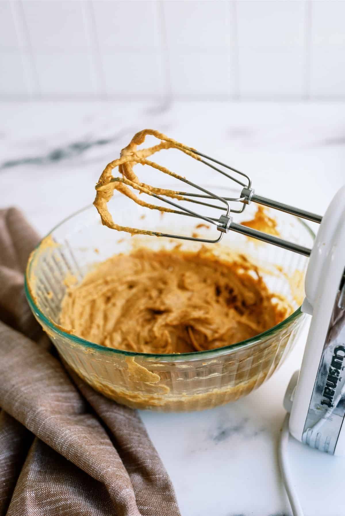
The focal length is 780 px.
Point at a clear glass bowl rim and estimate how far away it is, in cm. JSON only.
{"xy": [150, 355], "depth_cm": 62.9}
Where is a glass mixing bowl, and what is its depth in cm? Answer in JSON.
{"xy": [149, 368], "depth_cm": 64.2}
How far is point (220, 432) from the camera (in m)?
0.695
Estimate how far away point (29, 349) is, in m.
0.762
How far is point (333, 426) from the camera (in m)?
0.632
